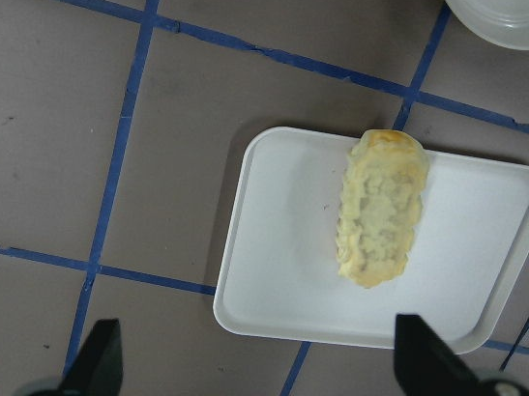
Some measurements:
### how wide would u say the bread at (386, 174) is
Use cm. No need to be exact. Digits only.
7

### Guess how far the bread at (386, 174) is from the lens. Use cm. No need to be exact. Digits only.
36

